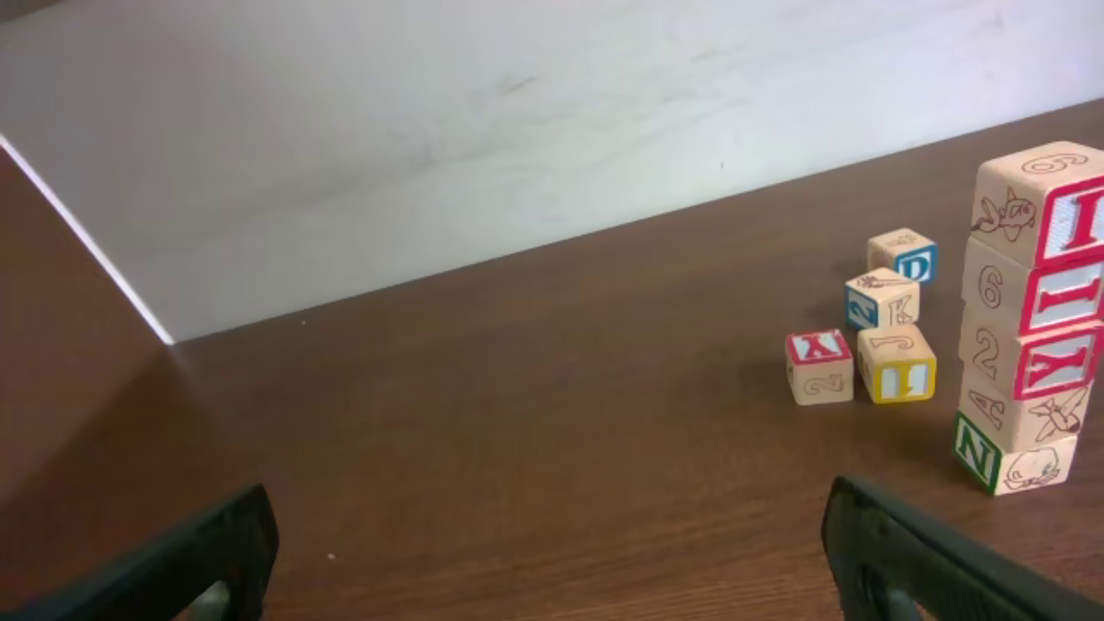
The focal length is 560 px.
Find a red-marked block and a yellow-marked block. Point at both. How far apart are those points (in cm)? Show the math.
Red-marked block: pixel (820, 366), depth ≈ 31.1 cm
Yellow-marked block: pixel (897, 364), depth ≈ 29.6 cm
Gap across the image ≈ 3.5 cm
Depth gap = 31.1 - 29.6 = 1.5 cm
Distance = √(gap across the image² + depth gap²) = √(3.5² + 1.5²) = 3.8 cm
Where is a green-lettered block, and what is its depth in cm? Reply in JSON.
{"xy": [1011, 461], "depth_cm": 23.5}
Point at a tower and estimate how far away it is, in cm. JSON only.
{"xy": [1032, 328], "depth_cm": 20.1}
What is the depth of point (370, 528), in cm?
34.2
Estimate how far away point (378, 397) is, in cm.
46.4
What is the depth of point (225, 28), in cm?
53.2
